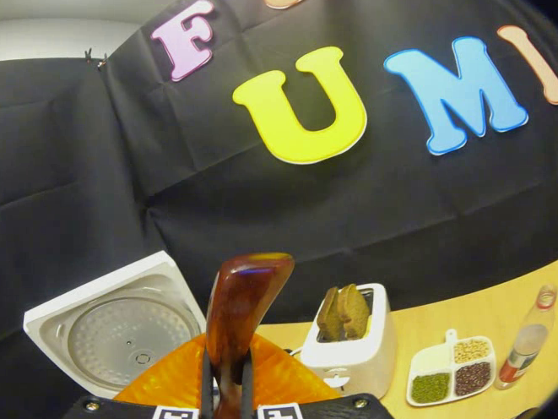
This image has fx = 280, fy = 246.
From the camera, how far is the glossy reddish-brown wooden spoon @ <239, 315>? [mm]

92

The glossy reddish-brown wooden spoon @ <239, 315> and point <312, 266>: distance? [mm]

693

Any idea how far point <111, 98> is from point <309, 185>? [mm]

895

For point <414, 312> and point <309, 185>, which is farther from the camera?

point <309, 185>

